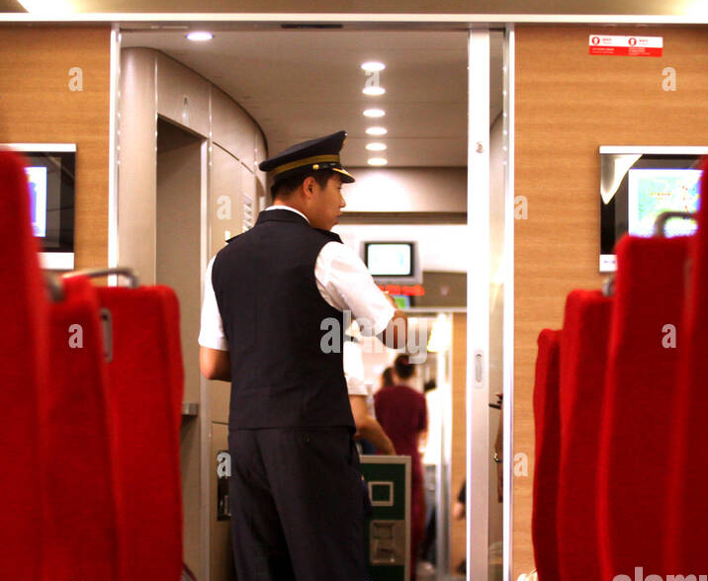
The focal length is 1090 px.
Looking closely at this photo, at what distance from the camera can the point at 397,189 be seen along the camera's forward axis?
759cm

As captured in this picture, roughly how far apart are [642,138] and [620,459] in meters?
2.67

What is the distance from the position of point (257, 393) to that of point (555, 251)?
119 centimetres

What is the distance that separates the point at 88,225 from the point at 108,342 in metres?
2.27

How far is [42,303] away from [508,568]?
2.83 meters

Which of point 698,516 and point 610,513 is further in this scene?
point 610,513

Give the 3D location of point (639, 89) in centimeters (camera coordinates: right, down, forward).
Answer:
(103, -72, 398)

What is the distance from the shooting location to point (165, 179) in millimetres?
4956

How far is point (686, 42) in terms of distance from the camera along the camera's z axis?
13.1 ft

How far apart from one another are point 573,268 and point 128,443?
2.37 metres

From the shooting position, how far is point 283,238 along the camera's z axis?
11.9ft

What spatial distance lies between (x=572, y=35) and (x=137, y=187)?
5.60 ft

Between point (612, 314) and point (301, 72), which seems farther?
point (301, 72)

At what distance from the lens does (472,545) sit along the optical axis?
12.4ft

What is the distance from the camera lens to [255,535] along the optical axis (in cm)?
361

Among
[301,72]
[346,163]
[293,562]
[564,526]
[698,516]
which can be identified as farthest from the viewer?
[346,163]

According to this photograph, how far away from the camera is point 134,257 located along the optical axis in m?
4.14

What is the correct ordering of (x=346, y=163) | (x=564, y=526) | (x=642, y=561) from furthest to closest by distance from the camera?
(x=346, y=163), (x=564, y=526), (x=642, y=561)

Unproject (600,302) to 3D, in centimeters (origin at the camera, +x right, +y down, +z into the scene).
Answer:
(39, 2, 171)

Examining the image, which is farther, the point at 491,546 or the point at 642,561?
the point at 491,546

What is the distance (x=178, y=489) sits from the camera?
1883 mm

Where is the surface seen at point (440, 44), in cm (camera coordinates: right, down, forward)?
(36, -101, 459)

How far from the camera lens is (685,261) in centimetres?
141
